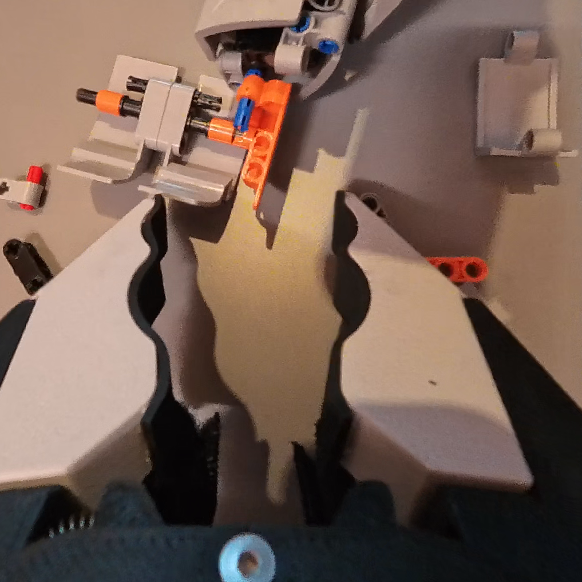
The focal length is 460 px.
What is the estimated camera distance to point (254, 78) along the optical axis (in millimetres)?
126

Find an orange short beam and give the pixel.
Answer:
[458,269]

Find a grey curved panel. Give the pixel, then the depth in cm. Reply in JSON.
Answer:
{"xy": [517, 106], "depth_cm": 15.2}

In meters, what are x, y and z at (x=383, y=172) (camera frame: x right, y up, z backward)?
(0.030, 0.041, -0.154)

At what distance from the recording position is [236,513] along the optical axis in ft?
0.487

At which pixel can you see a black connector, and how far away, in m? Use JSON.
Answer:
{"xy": [26, 263], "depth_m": 0.148}

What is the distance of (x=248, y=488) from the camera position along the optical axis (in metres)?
0.149

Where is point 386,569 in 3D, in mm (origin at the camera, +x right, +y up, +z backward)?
(10, -29, -53)

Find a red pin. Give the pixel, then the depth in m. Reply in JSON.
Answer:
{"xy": [36, 173], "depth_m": 0.153}

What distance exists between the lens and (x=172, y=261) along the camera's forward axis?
155mm

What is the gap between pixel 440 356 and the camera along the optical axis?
8.3 cm

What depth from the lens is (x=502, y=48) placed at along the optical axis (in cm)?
15.6

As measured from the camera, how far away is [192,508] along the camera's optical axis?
0.482 feet

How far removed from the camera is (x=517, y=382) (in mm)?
80

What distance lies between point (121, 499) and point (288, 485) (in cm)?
9.7
